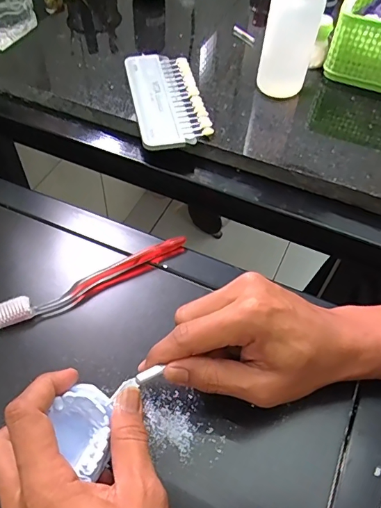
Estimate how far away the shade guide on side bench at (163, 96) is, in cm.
42.7
